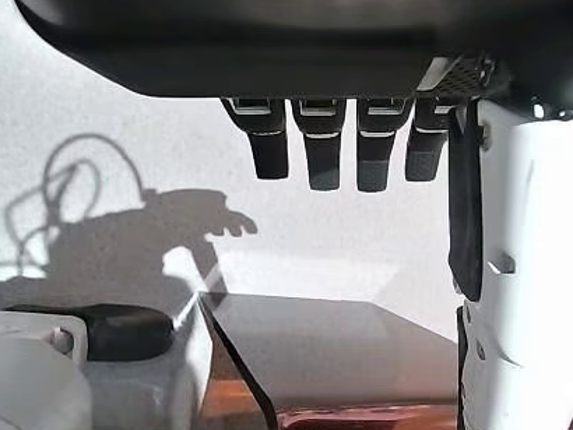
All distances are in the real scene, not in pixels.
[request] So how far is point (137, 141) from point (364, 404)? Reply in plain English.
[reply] The straight-line distance between point (137, 141) and point (364, 404) is 45.3 cm.
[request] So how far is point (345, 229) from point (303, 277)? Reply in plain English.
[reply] The straight-line distance between point (345, 229) and point (303, 277) is 9.7 cm.
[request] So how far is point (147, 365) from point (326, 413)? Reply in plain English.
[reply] The straight-line distance between point (147, 365) and point (326, 413) is 37.7 cm.
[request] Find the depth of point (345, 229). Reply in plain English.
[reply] From the look of it, point (345, 229) is 67.7 cm from the camera.
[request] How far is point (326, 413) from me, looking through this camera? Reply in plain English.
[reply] From the viewpoint of this photo, point (326, 413) is 26.6 cm away.
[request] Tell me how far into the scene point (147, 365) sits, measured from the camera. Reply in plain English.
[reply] The camera sees point (147, 365) at a depth of 58.5 cm.
